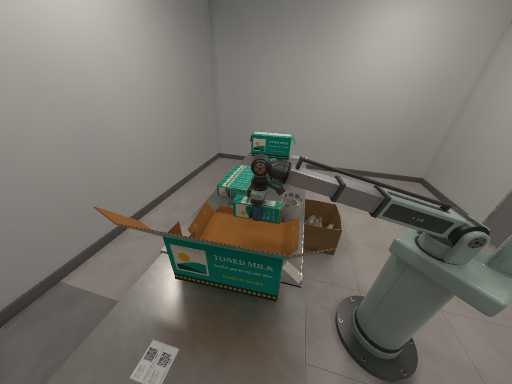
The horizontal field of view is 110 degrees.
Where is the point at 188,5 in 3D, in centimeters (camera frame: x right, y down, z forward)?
(-91.8, -253.5, 245.4)

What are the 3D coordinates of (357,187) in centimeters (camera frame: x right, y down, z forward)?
(36.6, -1.6, 65.2)

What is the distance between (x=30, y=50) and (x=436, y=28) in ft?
13.928

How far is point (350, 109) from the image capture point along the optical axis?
3087 millimetres

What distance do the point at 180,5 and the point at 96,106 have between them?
1.859 m

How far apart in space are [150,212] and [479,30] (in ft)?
15.886

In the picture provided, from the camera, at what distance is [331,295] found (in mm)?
1476

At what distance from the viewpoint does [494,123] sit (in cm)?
223.1

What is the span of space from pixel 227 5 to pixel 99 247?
12.392ft

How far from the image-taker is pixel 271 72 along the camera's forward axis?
122.39 inches

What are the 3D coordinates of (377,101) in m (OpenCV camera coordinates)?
(1.980, -1.475, 2.942)

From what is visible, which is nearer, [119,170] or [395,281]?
[395,281]

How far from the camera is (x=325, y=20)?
103.66 inches

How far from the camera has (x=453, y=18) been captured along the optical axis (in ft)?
7.650

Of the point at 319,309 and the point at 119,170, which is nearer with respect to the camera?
the point at 319,309

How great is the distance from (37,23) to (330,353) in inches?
111.64

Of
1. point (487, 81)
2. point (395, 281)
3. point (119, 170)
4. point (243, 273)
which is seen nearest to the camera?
point (243, 273)

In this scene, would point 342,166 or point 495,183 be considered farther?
point 342,166

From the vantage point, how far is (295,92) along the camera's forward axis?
316.5 cm

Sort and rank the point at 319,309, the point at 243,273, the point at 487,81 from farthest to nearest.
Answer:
the point at 487,81
the point at 319,309
the point at 243,273

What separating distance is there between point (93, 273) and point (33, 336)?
458mm

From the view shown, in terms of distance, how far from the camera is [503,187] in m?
2.026

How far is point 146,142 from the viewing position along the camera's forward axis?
84.09 inches
